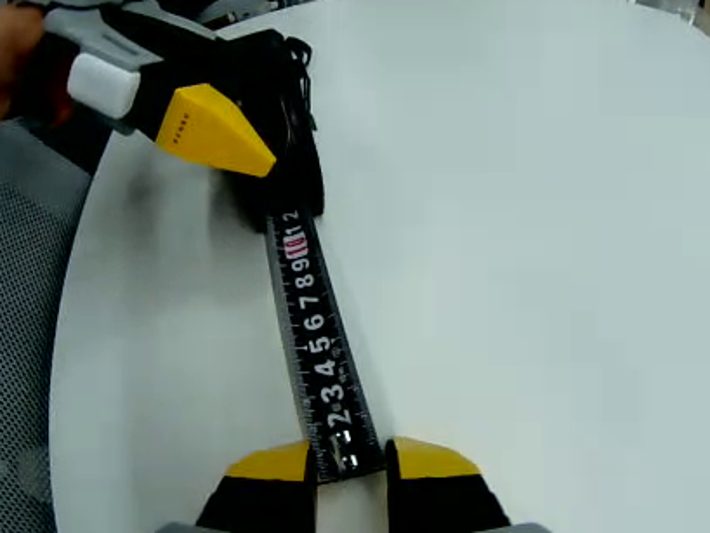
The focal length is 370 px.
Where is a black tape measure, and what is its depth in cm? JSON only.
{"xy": [332, 403], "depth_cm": 12.3}
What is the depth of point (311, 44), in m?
0.324
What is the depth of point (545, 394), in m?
0.125
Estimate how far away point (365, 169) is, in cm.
20.4
